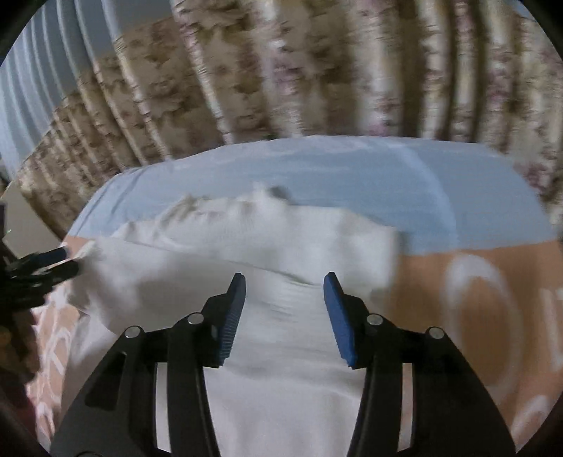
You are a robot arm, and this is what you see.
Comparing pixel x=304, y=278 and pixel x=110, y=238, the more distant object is pixel x=110, y=238.
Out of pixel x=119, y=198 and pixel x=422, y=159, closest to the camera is pixel x=422, y=159.
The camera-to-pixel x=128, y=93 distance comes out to 49.5 cm.
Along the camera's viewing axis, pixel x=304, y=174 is 29.7 cm out.
